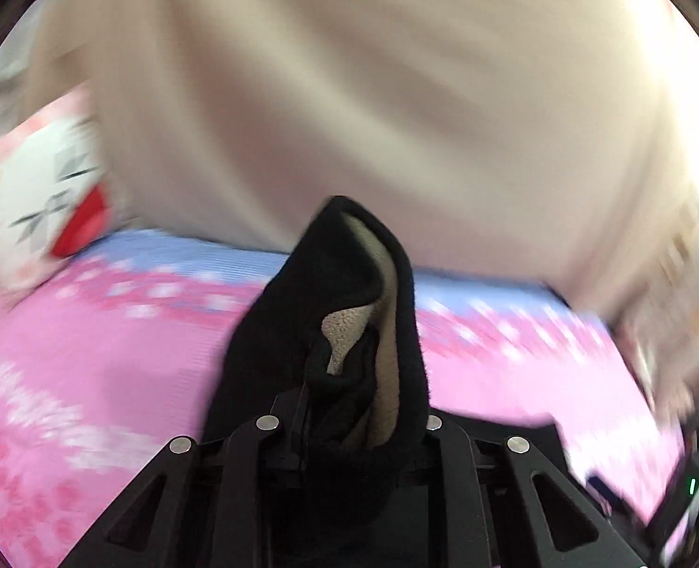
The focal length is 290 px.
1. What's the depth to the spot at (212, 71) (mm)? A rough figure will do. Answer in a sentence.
The camera is 276 mm from the spot at (212, 71).
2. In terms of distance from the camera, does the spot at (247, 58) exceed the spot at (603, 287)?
no
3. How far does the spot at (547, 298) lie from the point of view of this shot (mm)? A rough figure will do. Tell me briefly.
552 mm.
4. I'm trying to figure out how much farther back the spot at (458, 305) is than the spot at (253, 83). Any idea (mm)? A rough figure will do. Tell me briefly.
210 mm more distance.
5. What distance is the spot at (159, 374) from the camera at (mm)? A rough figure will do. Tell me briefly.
Somewhere near 275 mm.
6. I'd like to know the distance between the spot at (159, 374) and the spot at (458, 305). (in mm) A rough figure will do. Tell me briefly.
Somewhere around 473 mm.
